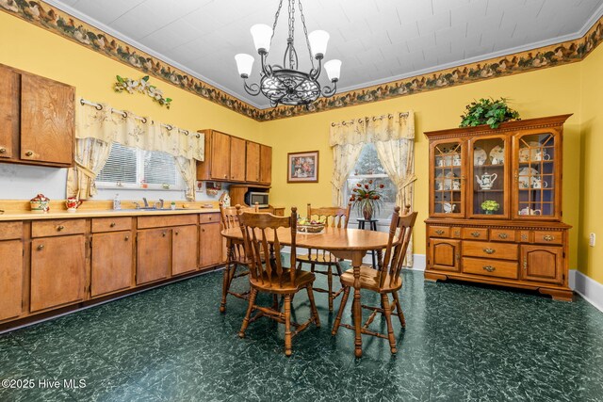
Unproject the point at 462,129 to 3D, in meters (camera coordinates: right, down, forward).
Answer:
(2.12, -0.94, 3.58)

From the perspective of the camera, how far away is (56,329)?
2.24 metres

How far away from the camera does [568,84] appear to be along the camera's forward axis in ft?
11.1

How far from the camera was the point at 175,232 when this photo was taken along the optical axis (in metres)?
3.47

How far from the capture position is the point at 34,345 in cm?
197

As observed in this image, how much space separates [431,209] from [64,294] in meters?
4.26

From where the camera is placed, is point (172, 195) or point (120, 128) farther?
point (172, 195)

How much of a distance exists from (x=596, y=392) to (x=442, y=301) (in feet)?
4.52

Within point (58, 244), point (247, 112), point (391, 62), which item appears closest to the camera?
point (58, 244)

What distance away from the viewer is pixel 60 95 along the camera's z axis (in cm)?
263

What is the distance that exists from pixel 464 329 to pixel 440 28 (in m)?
3.22

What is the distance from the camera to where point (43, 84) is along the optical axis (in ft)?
8.29

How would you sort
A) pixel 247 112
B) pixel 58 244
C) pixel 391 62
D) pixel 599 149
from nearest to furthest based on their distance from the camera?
pixel 58 244
pixel 599 149
pixel 391 62
pixel 247 112

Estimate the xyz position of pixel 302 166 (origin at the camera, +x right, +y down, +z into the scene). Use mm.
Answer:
(28, -682, 5312)

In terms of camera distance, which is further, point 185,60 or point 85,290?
point 185,60

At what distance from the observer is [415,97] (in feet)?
14.1

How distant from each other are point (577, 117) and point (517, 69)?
0.93m

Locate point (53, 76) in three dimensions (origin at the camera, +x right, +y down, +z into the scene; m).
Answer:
(-2.62, -1.31, 2.87)

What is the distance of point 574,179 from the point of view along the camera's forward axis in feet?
11.0

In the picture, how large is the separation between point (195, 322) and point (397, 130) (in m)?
3.84

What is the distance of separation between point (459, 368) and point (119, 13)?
451 cm

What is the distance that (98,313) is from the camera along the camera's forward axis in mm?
2531
